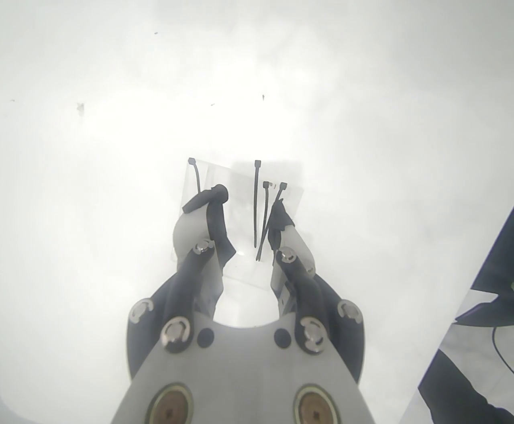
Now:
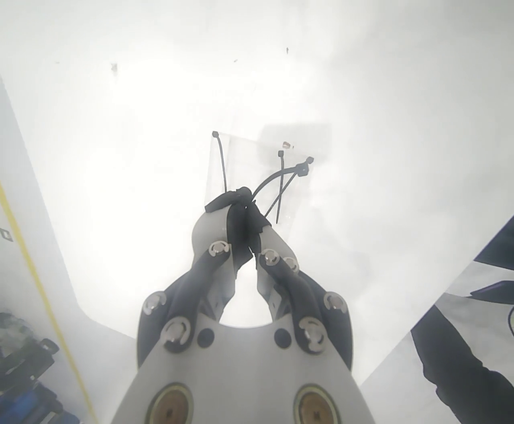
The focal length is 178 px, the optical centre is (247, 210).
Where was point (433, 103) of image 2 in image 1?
[399, 143]
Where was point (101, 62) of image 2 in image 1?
[66, 102]
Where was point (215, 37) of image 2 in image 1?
[190, 82]
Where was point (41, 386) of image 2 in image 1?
out of view
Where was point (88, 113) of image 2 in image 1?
[45, 152]
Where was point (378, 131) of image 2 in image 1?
[355, 169]
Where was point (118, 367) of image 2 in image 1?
out of view
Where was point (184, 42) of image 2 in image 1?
[158, 86]
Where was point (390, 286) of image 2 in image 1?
[391, 329]
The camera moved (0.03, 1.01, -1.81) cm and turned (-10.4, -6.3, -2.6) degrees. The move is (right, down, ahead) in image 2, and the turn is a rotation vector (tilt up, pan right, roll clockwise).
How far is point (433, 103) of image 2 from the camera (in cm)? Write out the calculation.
Same point in image 1: (399, 143)
Lens distortion: small
Corrected for the turn = (399, 143) rotated by (10.4, 6.3, 2.6) degrees = (459, 101)
Parallax in x = 459 − 433 = 26 px
Pixels from centre = 459 − 247 = 212 px
Depth = (focal length × move right − pixels from centre × move ahead) / parallax = (178 × 0.03 − 212 × (-1.81)) / 26 = (5.34 − (-383.72)) / 26 = 389.06 / 26 = 15.0 cm
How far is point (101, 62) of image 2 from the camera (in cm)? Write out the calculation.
Same point in image 1: (66, 102)
Lens distortion: small
Corrected for the turn = (66, 102) rotated by (10.4, 6.3, 2.6) degrees = (87, 58)
Parallax in x = 87 − 101 = -14 px
Pixels from centre = 87 − 247 = -160 px
Depth = (focal length × move right − pixels from centre × move ahead) / parallax = (178 × 0.03 − (-160) × (-1.81)) / (-14) = (5.34 − 289.6) / (-14) = -284.26 / (-14) = 20.3 cm
